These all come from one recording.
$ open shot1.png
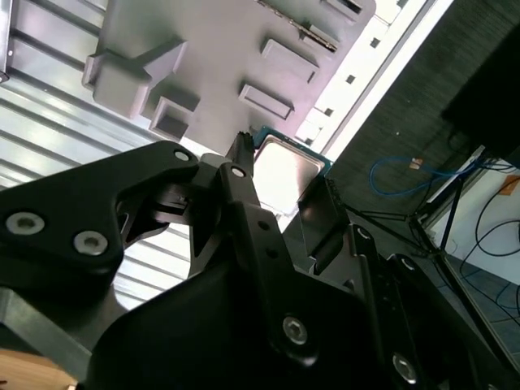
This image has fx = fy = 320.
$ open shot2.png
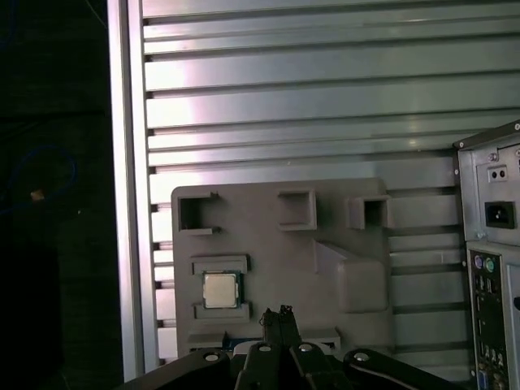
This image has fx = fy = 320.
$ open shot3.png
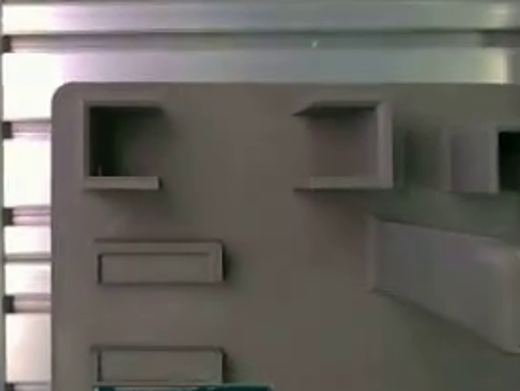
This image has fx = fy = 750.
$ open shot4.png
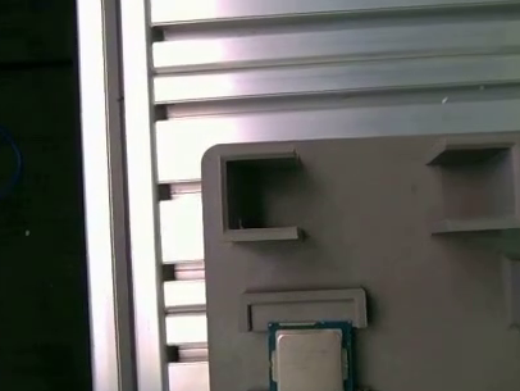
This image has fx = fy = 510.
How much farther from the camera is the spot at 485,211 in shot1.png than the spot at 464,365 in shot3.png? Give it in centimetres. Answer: 92.3 cm
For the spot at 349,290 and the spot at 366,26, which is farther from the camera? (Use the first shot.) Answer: The spot at 366,26
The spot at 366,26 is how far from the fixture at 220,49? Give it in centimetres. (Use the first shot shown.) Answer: 14.2 cm
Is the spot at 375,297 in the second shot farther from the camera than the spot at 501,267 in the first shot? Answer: No
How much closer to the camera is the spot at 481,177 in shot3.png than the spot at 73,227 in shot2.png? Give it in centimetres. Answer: 86.5 cm
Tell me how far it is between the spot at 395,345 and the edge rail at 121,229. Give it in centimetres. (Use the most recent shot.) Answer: 14.6 cm
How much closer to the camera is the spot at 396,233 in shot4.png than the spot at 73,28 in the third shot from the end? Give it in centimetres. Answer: 97.7 cm
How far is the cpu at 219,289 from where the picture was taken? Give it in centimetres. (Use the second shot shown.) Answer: 31.0 cm
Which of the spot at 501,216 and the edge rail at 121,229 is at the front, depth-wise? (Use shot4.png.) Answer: The spot at 501,216
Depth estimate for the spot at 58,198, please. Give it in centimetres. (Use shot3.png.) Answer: 32.9 cm
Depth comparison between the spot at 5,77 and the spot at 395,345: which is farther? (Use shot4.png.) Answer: The spot at 5,77
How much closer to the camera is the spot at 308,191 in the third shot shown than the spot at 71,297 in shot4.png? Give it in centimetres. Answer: 80.0 cm
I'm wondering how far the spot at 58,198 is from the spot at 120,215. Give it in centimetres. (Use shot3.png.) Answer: 2.9 cm
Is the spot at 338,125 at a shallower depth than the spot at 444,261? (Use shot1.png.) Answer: Yes
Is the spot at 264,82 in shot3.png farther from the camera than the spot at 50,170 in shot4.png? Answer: No
